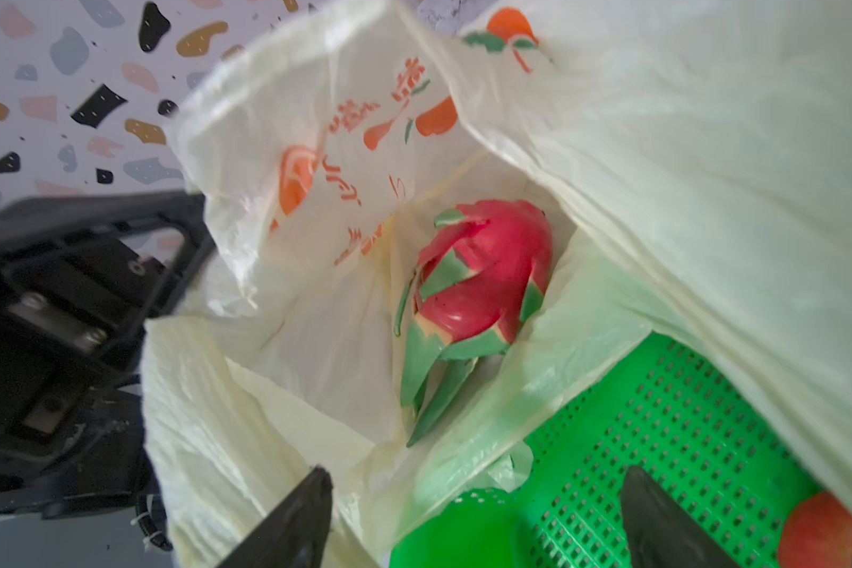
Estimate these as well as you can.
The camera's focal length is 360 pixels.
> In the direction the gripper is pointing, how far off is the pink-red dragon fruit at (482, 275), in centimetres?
14.7 cm
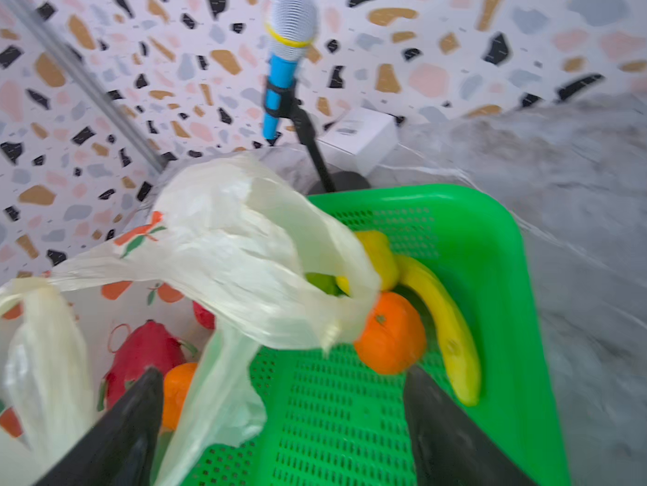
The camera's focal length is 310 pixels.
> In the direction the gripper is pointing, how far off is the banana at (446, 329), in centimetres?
14.4 cm
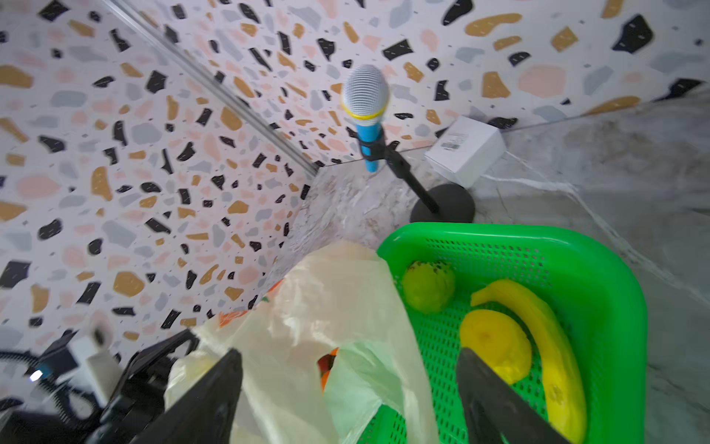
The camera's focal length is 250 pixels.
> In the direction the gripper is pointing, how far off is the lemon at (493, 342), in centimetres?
11.0 cm
